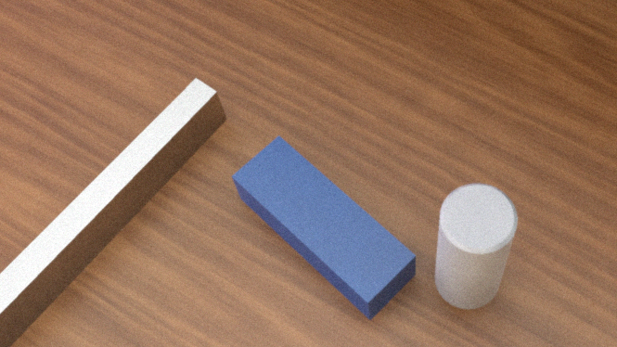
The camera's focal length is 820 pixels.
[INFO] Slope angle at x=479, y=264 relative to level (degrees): 90 degrees
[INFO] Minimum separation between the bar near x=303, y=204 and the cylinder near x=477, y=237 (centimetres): 0.6cm
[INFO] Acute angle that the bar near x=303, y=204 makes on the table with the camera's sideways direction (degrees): 46 degrees
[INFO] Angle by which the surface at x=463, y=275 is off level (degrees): 90 degrees
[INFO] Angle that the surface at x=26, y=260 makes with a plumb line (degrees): 90 degrees
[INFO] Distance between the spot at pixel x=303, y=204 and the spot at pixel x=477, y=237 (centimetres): 6.7cm
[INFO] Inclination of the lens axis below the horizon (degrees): 62 degrees
